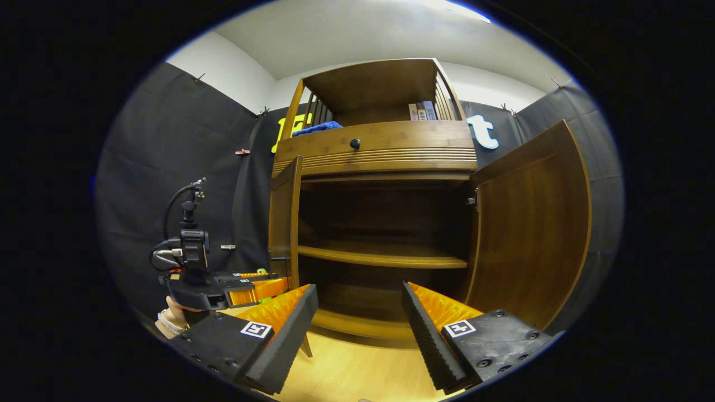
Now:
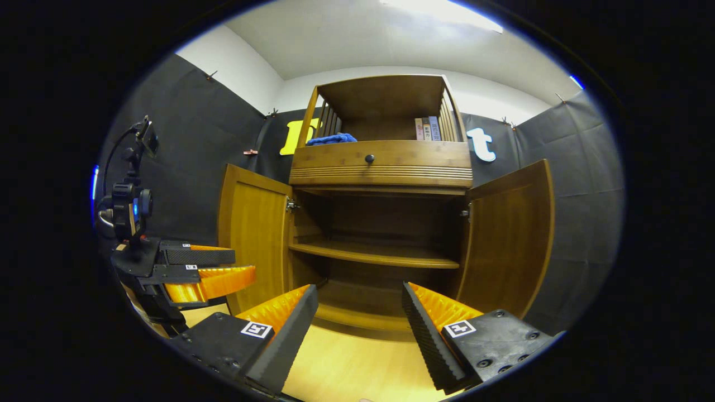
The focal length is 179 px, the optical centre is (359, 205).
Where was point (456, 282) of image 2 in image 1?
[465, 284]
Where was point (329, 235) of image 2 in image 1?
[324, 234]
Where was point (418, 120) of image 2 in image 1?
[411, 106]
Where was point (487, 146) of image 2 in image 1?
[489, 133]
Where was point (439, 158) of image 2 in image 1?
[436, 139]
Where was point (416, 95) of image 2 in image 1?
[408, 80]
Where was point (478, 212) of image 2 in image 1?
[488, 197]
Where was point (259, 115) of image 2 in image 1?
[250, 114]
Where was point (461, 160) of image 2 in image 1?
[461, 140]
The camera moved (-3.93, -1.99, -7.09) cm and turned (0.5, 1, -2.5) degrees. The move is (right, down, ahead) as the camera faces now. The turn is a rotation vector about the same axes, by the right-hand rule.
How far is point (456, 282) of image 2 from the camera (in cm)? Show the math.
Match in image 1: (465, 284)
Lens distortion: too large to triangulate
Depth: about 38.4 cm
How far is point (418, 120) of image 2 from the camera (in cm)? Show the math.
Match in image 1: (411, 106)
Lens distortion: too large to triangulate
Depth: about 70.8 cm
